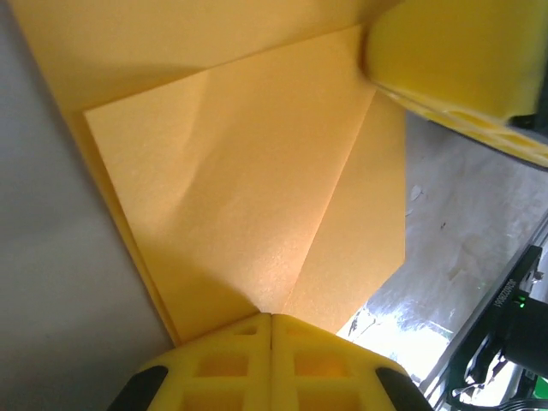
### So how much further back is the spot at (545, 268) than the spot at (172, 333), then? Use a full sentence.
The additional distance from the camera to the spot at (545, 268), beyond the spot at (172, 333), is 0.333 m.

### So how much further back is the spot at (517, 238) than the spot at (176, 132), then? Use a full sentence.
The additional distance from the camera to the spot at (517, 238), beyond the spot at (176, 132), is 0.235 m.

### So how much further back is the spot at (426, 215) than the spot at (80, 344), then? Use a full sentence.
The additional distance from the camera to the spot at (426, 215), beyond the spot at (80, 344), is 0.088 m.

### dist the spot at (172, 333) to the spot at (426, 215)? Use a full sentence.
The 3D distance between the spot at (172, 333) and the spot at (426, 215) comes to 0.121 m.

